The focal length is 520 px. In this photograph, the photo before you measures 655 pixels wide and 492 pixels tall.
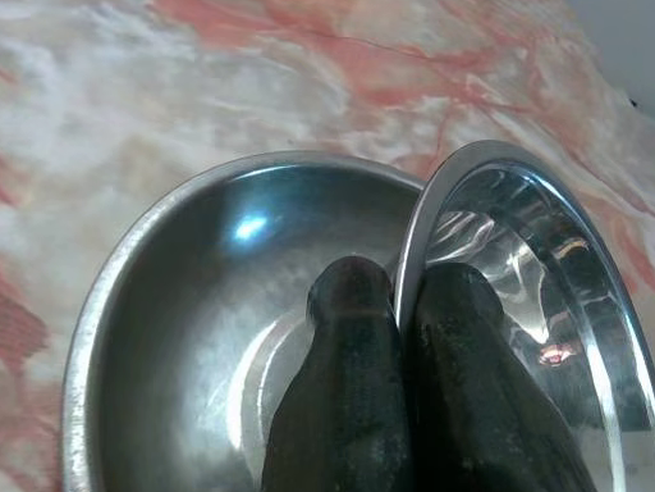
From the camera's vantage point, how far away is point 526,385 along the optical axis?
0.210 ft

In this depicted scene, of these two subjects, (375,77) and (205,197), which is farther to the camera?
(375,77)

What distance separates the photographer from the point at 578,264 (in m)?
0.173

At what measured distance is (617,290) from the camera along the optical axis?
0.171m

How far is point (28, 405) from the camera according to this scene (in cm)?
13.9

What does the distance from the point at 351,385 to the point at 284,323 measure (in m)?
0.119

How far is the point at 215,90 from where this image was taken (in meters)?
0.246

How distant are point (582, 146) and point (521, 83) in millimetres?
72

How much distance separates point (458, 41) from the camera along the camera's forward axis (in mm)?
413

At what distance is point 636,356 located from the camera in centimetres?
17.5

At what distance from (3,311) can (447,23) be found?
1.274 feet

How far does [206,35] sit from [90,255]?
0.480 feet

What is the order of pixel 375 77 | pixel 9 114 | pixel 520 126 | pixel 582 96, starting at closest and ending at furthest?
pixel 9 114, pixel 375 77, pixel 520 126, pixel 582 96

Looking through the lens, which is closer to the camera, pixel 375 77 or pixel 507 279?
pixel 507 279

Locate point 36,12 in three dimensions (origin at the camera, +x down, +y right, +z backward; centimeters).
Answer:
(-9.7, -12.1, -22.6)

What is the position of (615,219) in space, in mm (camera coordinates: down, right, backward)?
(-19, 209, -364)

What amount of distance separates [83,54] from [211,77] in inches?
2.11

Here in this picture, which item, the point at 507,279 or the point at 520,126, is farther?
the point at 520,126

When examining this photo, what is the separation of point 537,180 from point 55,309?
146 mm

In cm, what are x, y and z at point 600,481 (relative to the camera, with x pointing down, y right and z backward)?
(8.0, 9.3, -16.8)

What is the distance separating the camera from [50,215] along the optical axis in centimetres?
17.4

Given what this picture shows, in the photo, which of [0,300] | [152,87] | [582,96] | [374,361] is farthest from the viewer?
[582,96]

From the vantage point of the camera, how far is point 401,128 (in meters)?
0.297
